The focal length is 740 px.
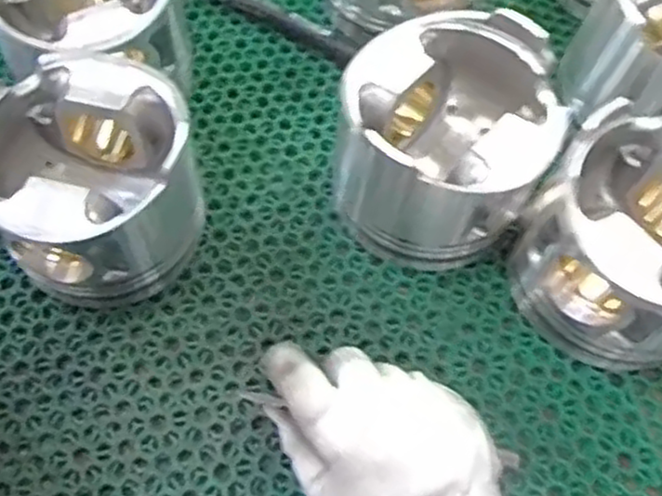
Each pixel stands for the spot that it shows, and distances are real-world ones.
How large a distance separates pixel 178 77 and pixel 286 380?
204 millimetres

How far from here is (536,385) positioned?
40.8cm

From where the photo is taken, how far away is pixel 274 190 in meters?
0.45

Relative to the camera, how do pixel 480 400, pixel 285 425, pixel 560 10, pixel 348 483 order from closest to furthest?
pixel 348 483
pixel 285 425
pixel 480 400
pixel 560 10

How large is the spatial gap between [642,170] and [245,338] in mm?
231

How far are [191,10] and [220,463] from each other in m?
0.31

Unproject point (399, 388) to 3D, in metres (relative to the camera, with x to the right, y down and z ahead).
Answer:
(0.031, 0.065, 0.344)

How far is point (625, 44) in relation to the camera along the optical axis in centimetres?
43.5

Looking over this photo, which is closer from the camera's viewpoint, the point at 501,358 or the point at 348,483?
the point at 348,483

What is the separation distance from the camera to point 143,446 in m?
0.38

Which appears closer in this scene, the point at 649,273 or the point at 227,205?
the point at 649,273

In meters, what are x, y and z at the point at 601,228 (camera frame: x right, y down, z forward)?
(0.126, -0.009, 0.357)

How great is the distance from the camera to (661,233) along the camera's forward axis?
0.40 meters

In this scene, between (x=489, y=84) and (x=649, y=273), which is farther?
(x=489, y=84)

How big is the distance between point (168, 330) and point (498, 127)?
0.21 metres

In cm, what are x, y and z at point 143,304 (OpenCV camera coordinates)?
(-10.7, 3.2, 41.1)

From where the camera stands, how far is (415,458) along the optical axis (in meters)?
0.33

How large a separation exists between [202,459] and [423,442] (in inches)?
4.71

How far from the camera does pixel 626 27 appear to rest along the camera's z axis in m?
0.43

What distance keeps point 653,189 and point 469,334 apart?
0.12 m

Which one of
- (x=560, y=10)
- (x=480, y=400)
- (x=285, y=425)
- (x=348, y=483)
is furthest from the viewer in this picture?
(x=560, y=10)

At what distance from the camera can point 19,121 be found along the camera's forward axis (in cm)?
38.2

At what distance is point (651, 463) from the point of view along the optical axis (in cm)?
39.4
